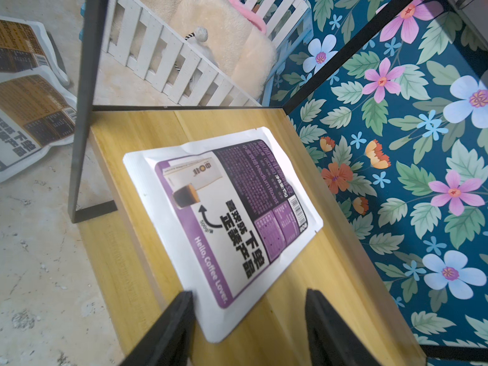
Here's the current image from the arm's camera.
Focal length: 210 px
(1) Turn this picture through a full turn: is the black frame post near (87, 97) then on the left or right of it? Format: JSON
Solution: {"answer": "left"}
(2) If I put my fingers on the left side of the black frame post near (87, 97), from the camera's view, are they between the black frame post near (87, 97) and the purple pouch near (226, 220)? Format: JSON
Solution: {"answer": "no"}
